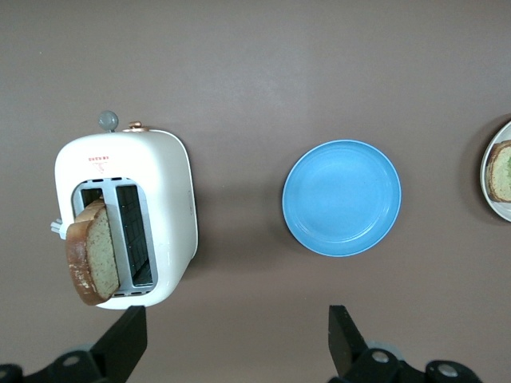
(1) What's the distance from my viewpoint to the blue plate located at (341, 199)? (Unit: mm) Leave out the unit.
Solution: 530
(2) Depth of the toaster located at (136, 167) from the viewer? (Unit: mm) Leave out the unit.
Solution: 356
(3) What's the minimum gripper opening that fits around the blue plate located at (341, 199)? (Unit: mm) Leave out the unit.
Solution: 199
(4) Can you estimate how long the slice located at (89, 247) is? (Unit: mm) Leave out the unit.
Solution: 104
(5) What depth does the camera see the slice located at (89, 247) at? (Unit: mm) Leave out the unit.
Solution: 322
